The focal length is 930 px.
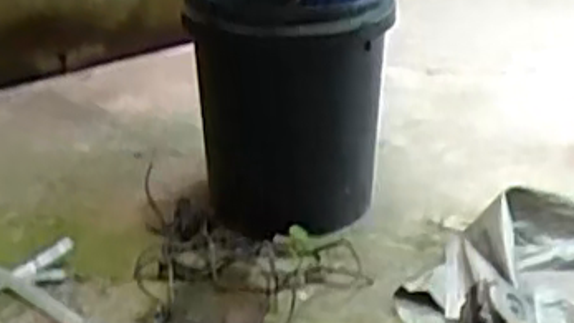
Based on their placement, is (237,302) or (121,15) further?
(121,15)

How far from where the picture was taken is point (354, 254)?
1.23m

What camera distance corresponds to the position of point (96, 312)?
3.773 ft

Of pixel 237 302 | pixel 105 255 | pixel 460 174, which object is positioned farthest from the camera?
pixel 460 174

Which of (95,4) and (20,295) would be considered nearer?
(20,295)

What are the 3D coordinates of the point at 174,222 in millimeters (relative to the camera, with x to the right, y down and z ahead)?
(-164, 90, 1365)

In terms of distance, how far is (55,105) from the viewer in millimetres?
1635

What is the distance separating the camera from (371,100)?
133.5 cm

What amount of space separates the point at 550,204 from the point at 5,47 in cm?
87.6

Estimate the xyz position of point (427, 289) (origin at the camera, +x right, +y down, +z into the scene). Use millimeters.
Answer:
(179, 162, 1164)

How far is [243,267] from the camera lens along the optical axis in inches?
48.23

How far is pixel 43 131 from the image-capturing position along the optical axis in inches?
62.28

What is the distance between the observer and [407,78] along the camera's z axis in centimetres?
175.3

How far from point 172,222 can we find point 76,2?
1.320 feet

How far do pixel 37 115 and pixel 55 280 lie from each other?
1.494ft

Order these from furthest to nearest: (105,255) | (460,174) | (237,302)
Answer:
(460,174) → (105,255) → (237,302)

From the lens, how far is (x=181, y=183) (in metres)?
1.47

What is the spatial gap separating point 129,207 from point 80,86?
12.36 inches

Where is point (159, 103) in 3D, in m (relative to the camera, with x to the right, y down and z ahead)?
(-0.228, -0.103, 1.689)

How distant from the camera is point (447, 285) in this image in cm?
114.4

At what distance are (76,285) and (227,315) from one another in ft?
0.70

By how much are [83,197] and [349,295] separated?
1.570 feet

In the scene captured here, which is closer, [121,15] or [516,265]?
[516,265]
